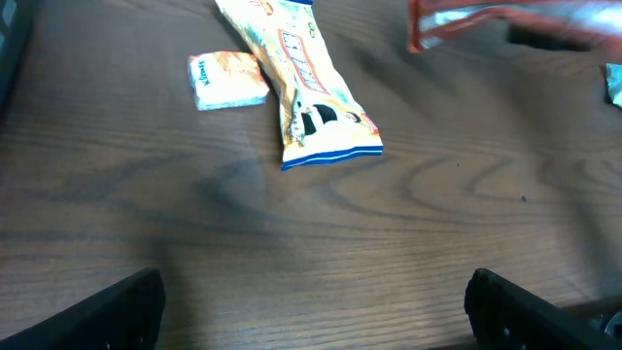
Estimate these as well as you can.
From where the picture was taken, the spot at 429,320 is about 12.0 inches away.
Of the two, the spot at 605,111 and the spot at 487,132, the farther is the spot at 605,111.
When the spot at 317,263 and the spot at 385,19 are compared by camera distance, the farther is the spot at 385,19.
The camera is separated from the spot at 45,106 by 10.5 inches.
From where the picture was taken, the spot at 255,335 is about 9.9 inches away.
Going straight from the spot at 429,320 to the spot at 317,263 covers 4.9 inches.
